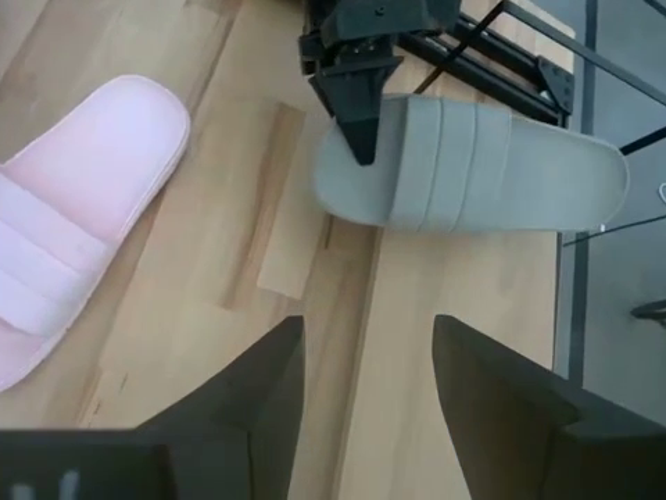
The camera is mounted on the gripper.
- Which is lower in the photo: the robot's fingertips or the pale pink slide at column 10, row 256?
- The robot's fingertips.
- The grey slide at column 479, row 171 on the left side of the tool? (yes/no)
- No.
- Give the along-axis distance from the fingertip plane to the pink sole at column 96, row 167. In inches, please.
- Approximately 8.8 in.
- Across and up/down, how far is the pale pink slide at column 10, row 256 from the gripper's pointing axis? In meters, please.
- 0.209 m to the left, then 0.042 m down.
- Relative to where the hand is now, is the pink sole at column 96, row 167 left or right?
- Left.
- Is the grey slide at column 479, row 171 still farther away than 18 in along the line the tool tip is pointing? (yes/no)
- No.
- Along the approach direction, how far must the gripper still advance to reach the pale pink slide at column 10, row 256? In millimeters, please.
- Approximately 158 mm.
